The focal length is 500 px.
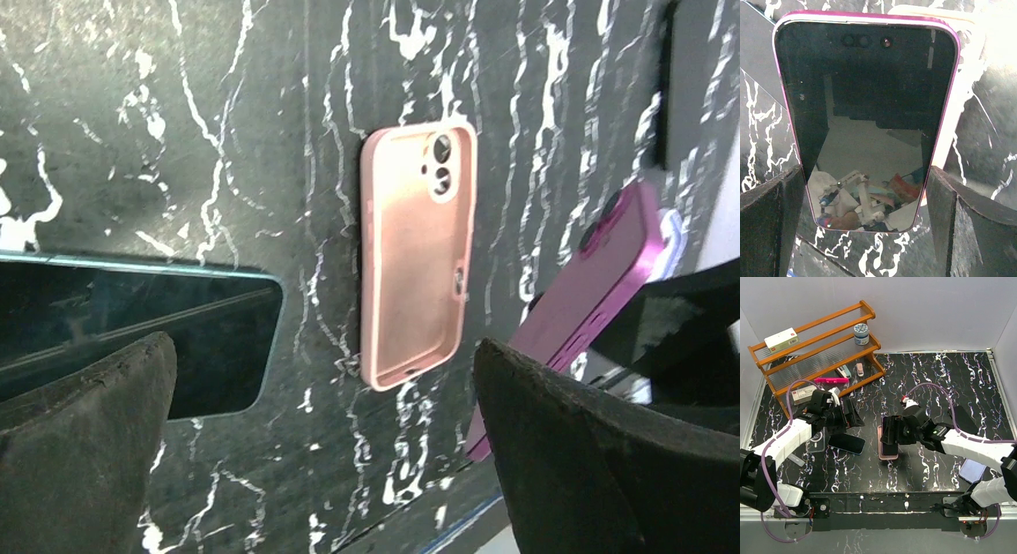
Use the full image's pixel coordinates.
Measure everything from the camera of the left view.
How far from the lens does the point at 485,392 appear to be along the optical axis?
0.460 ft

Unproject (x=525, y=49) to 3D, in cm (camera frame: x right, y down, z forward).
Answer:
(9.2, -13.7, 30.7)

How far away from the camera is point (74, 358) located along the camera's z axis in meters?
0.176

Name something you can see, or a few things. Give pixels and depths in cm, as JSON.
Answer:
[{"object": "dark phone", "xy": [69, 335], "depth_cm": 17.3}]

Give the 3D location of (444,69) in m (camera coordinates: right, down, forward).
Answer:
(0.039, -0.110, 0.268)

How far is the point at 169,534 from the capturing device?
239 millimetres

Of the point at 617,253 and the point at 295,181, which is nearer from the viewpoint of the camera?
the point at 617,253

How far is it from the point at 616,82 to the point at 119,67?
361 mm

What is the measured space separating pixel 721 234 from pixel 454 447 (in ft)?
1.622

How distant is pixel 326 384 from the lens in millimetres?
282

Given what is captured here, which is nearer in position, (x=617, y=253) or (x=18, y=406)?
(x=18, y=406)

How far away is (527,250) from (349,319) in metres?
0.168

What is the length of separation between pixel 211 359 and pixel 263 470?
0.088m

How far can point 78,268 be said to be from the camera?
6.60 inches

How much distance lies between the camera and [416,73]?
25.6 centimetres

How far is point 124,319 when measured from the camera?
0.185 metres

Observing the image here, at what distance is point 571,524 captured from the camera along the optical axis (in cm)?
9.2
